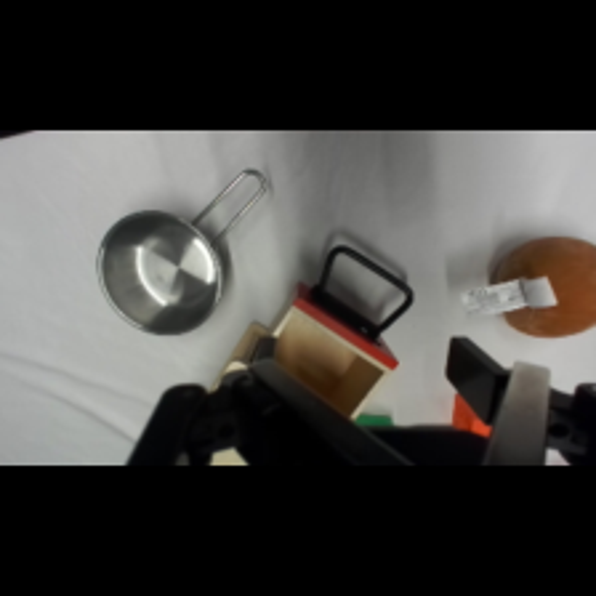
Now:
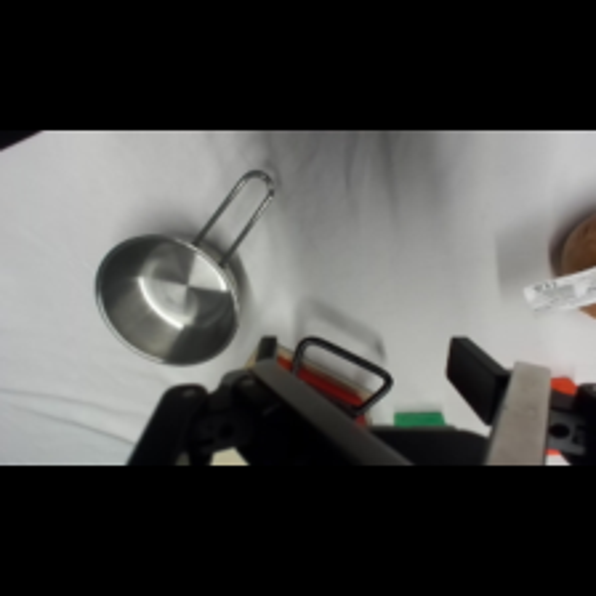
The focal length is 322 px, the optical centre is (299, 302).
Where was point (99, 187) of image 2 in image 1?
[116, 169]
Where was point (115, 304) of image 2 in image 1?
[111, 270]
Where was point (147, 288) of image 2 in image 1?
[142, 264]
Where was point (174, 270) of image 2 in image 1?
[169, 251]
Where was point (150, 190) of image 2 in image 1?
[160, 177]
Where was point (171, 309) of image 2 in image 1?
[159, 288]
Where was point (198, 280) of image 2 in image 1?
[188, 264]
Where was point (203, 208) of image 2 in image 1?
[202, 197]
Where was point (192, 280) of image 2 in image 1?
[184, 263]
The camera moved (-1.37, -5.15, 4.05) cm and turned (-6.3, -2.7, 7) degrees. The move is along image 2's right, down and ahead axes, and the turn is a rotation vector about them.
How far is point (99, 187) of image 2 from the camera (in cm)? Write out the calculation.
Match in image 1: (116, 169)
Lens distortion: small
Corrected for the turn = (116, 169) rotated by (6.3, 2.7, -7) degrees = (110, 153)
Disparity in y = 153 - 187 = -34 px
Pixels from centre = 153 - 302 = -149 px
Depth = (focal length × move down - pixels from centre × move ahead) / disparity = (322 × (-5.15) - (-149) × 4.05) / (-34) = (-1658.3 - (-603.45)) / (-34) = -1054.85 / (-34) = 31.0 cm
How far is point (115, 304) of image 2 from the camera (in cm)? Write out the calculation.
Match in image 1: (111, 270)
Lens distortion: small
Corrected for the turn = (111, 270) rotated by (6.3, 2.7, -7) degrees = (124, 257)
Disparity in y = 257 - 304 = -47 px
Pixels from centre = 257 - 302 = -45 px
Depth = (focal length × move down - pixels from centre × move ahead) / disparity = (322 × (-5.15) - (-45) × 4.05) / (-47) = (-1658.3 - (-182.25)) / (-47) = -1476.05 / (-47) = 31.4 cm
